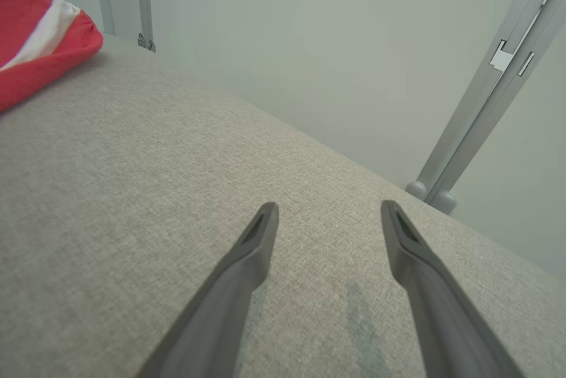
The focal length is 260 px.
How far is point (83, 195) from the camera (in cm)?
12.5
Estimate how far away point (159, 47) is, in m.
0.806
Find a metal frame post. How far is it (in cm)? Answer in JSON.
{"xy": [487, 100], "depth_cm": 39.4}
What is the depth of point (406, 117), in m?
0.467
